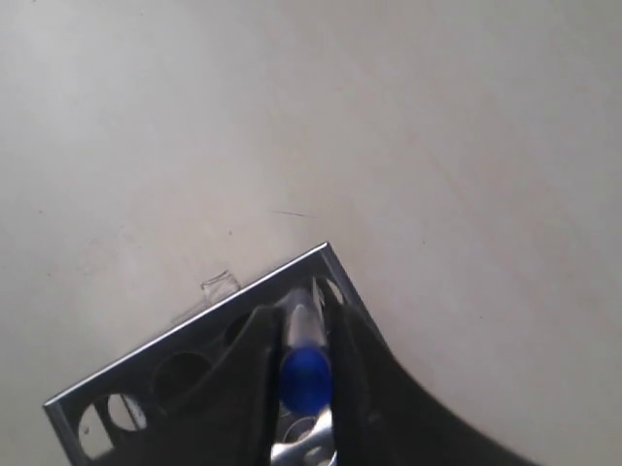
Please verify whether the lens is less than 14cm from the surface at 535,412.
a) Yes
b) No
b)

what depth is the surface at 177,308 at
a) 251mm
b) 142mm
a)

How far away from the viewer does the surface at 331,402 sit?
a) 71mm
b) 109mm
b)

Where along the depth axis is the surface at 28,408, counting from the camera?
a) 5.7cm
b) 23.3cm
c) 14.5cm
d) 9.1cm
b)

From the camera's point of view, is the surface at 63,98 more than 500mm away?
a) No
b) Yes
a)

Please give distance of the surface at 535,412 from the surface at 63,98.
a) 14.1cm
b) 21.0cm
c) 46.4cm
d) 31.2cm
d)

